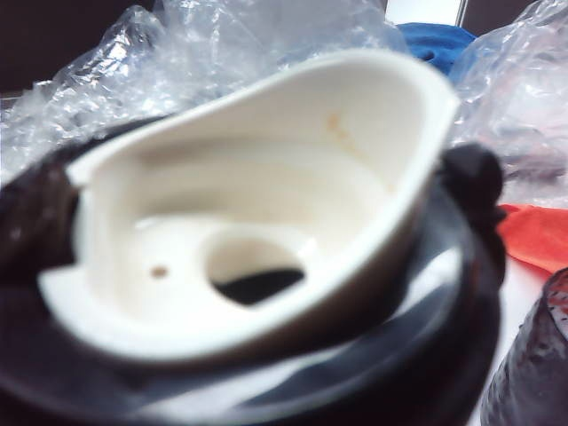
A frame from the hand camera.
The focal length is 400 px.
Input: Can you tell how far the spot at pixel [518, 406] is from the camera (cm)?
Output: Somewhere near 19.1 cm.
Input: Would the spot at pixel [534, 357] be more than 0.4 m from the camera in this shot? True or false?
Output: false
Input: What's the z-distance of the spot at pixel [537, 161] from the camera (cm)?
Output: 43.7 cm.
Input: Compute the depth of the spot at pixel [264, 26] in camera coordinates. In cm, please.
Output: Approximately 33.6 cm.
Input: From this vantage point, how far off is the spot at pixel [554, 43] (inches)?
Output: Somewhere near 13.2 in.
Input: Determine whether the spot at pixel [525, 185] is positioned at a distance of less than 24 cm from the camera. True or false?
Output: false
